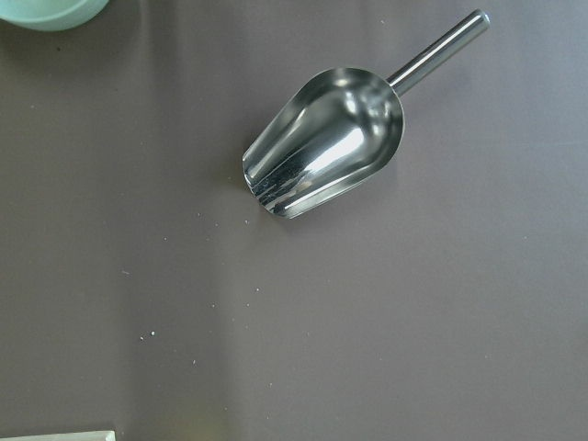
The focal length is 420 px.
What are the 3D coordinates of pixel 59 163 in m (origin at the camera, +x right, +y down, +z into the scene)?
(-0.214, -0.051, 0.385)

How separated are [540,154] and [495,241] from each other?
3.58 inches

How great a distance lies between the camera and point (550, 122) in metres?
0.394

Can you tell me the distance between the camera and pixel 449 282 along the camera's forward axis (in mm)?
390

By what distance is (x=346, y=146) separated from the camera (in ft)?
1.192

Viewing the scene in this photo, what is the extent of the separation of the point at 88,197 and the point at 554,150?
16.96 inches

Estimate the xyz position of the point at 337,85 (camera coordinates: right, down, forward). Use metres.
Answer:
(0.036, -0.112, 0.356)

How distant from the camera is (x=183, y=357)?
1.260 ft

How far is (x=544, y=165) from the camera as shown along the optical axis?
0.394m

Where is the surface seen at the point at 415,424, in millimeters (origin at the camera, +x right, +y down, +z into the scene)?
(110, 187, 387)

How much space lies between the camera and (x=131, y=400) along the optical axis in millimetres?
383

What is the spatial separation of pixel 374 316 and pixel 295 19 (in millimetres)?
282

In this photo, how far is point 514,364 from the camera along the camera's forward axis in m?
0.389

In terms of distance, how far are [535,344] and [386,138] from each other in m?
0.236

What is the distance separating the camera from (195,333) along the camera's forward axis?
1.262 ft

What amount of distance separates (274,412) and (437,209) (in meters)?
0.238

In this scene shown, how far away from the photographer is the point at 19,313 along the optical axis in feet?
1.254

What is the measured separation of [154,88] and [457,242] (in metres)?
0.311
